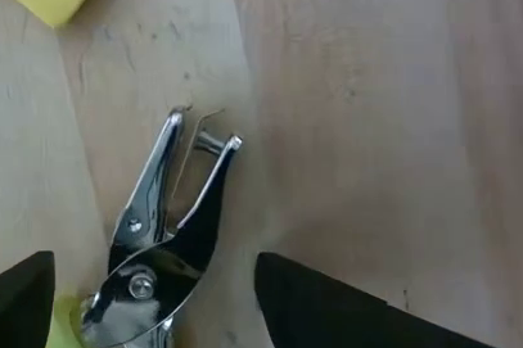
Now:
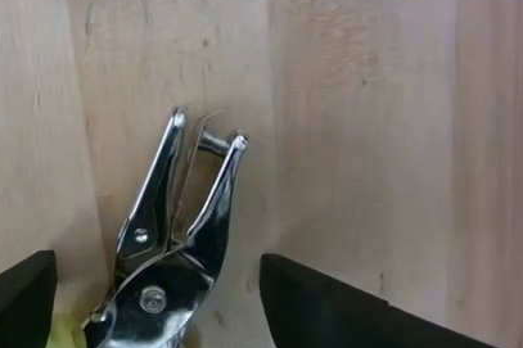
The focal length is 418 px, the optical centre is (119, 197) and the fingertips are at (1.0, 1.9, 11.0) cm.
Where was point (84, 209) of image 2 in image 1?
[92, 235]
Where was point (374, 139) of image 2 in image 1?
[369, 146]
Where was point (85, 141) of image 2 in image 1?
[88, 175]
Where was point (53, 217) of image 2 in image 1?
[64, 242]
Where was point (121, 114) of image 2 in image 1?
[116, 149]
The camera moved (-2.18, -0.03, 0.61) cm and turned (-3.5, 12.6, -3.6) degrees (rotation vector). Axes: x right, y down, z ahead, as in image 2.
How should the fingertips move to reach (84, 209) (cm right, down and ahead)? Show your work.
Match in image 1: (92, 235)
Lens distortion: small
With the camera's turn undone = (92, 235) rotated by (3.5, -12.6, 3.6) degrees = (-5, 205)
Disparity in x = -5 - 84 = -89 px
Pixels from centre = -5 - 119 = -124 px
Depth = (focal length × move right - pixels from centre × move ahead) / disparity = (418 × (-2.18) - (-124) × 0.61) / (-89) = (-911.24 - (-75.64)) / (-89) = -835.6 / (-89) = 9.4 cm
Right of the camera = (x - centre x) × depth / focal length = (84 - 119) × 9.4 / 418 = -0.8 cm
Down from the camera = (y - centre y) × depth / focal length = (209 - 197) × 9.4 / 418 = 0.3 cm
From the fingertips = (right, down, depth) - fingertips = (-0.8, 0.3, 9.4) - (1.0, 1.9, 11.0) = (-1.8, -1.6, -1.6) cm
Would closing now pinch that exact spot? no
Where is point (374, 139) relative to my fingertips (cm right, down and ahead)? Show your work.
Match in image 1: (369, 146)
Lens distortion: small
With the camera's turn undone = (369, 146) rotated by (3.5, -12.6, 3.6) degrees = (262, 138)
Disparity in x = 262 - 374 = -112 px
Pixels from centre = 262 - 119 = 143 px
Depth = (focal length × move right - pixels from centre × move ahead) / disparity = (418 × (-2.18) - 143 × 0.61) / (-112) = (-911.24 - 87.23) / (-112) = -998.47 / (-112) = 8.9 cm
Right of the camera = (x - centre x) × depth / focal length = (374 - 119) × 8.9 / 418 = 5.4 cm
Down from the camera = (y - centre y) × depth / focal length = (139 - 197) × 8.9 / 418 = -1.2 cm
From the fingertips = (right, down, depth) - fingertips = (5.4, -1.2, 8.9) - (1.0, 1.9, 11.0) = (4.4, -3.1, -2.1) cm
Would closing now pinch that exact spot? no
